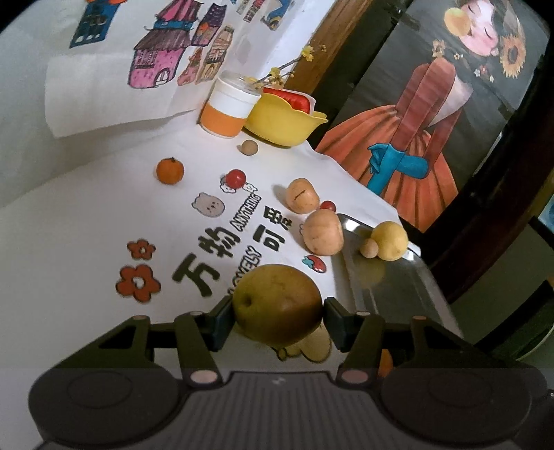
Measured from the camera, the big brownish-green pear at (277,305) is 130 mm away.
In camera coordinates, the point at (423,50) has a depth of 601 mm.
The depth of the point at (351,172) is 910 mm.
Of the point at (356,145) and the point at (314,165), the one with the larger depth is the point at (356,145).
The camera is separated from the point at (233,39) by 316 mm.
Between the point at (324,29) and the point at (104,214), the one lying at greater depth is the point at (324,29).
As the crow flies, the big brownish-green pear at (277,305) to the point at (233,39) is 410 mm.
